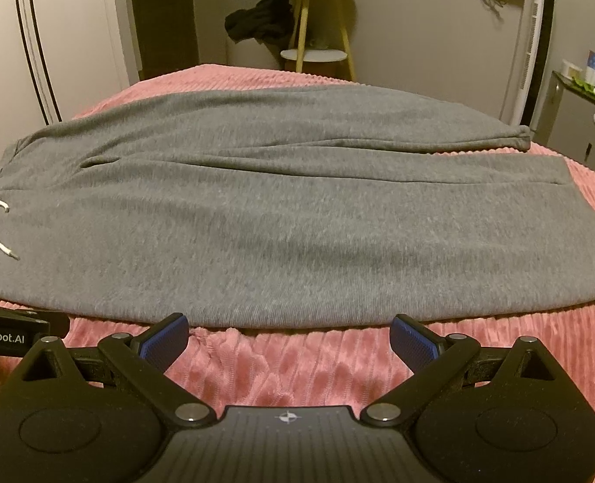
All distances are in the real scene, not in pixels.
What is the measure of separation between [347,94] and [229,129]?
0.239 metres

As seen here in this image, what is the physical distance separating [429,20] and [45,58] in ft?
6.483

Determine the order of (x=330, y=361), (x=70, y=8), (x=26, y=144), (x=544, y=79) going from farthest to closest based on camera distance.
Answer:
(x=544, y=79), (x=70, y=8), (x=26, y=144), (x=330, y=361)

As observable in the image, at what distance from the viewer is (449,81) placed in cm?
161.2

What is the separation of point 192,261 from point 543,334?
31.1 cm

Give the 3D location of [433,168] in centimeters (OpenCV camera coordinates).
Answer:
(16.5, -8.9, 36.1)

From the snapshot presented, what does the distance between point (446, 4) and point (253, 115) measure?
1711 millimetres

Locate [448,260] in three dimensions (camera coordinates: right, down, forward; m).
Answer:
(0.130, 0.016, 0.258)

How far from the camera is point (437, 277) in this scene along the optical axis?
247 mm

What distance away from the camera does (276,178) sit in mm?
349

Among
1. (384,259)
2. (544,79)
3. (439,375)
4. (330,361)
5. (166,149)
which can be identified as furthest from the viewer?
(544,79)

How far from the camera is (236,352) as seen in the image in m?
0.211

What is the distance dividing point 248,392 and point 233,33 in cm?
213.3

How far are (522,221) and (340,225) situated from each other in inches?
8.13

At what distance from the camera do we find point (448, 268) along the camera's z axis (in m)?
0.253

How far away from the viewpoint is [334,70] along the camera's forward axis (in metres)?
1.815

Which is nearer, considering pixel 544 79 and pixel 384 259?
pixel 384 259

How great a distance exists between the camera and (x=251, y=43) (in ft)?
5.665

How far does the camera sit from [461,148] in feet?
1.294

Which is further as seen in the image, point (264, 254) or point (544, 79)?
point (544, 79)

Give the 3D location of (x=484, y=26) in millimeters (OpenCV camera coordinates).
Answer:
(1058, -1204, 1292)

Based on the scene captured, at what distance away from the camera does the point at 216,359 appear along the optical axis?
0.205 m

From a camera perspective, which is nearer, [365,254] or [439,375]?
[439,375]
